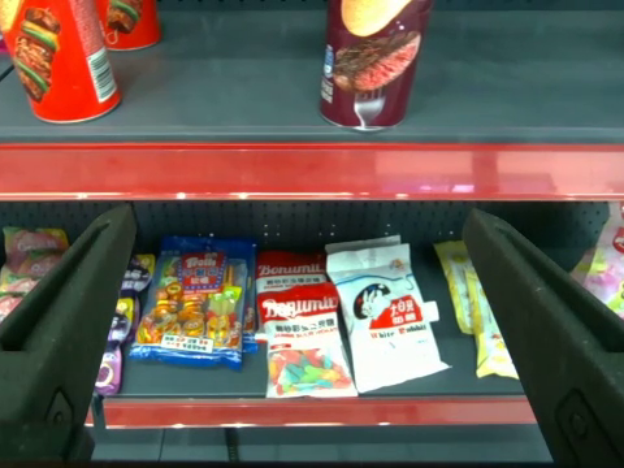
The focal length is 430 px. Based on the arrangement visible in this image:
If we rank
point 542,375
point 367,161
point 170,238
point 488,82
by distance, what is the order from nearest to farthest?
point 542,375
point 367,161
point 488,82
point 170,238

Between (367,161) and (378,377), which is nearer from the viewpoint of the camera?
(367,161)

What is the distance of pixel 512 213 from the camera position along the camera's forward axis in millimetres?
788

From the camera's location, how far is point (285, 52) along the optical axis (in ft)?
1.385

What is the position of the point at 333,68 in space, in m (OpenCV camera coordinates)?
(0.014, -0.114, 0.299)

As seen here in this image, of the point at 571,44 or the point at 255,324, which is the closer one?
the point at 571,44

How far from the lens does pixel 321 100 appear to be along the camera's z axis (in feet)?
1.061

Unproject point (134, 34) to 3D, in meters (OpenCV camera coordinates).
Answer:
(-0.174, -0.196, 0.407)

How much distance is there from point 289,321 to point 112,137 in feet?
1.336

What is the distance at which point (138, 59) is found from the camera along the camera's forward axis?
0.399 m

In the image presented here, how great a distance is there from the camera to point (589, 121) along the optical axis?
1.119 ft

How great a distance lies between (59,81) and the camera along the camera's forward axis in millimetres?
287

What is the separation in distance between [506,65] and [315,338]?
16.13 inches

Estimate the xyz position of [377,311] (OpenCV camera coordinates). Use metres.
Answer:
(0.097, 0.117, 0.651)

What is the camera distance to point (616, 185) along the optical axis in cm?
33.4

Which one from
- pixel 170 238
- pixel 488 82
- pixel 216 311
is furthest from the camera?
pixel 170 238

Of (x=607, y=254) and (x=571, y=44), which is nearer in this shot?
(x=571, y=44)

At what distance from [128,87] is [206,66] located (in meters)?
0.075

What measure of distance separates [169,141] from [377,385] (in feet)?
1.513

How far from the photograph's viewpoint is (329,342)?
2.041 feet

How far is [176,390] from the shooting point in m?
0.574

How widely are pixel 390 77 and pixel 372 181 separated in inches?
2.77

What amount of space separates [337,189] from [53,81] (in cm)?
21.5
